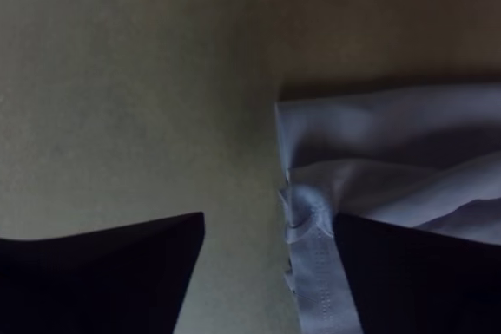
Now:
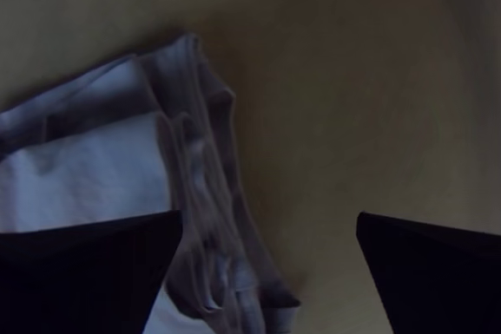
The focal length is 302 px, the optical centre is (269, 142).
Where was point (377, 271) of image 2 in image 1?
on the gripper
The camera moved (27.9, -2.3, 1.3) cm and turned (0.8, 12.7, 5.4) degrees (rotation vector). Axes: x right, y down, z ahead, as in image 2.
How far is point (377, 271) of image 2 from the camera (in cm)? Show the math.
Match in image 1: it moves with the camera, so can't triangulate
Depth ~ 8.9 cm
